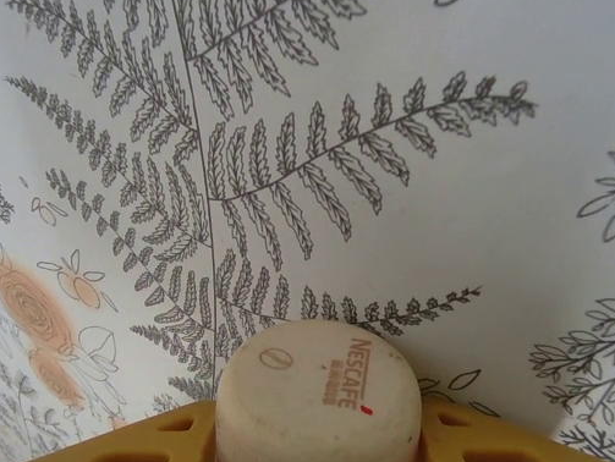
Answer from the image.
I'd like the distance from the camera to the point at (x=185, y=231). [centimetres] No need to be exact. 10 cm
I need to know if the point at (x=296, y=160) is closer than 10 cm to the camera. yes
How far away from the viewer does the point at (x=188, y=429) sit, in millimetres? 79 mm
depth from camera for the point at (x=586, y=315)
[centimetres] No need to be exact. 6 cm
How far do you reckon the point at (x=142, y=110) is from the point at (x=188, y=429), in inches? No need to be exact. 2 in
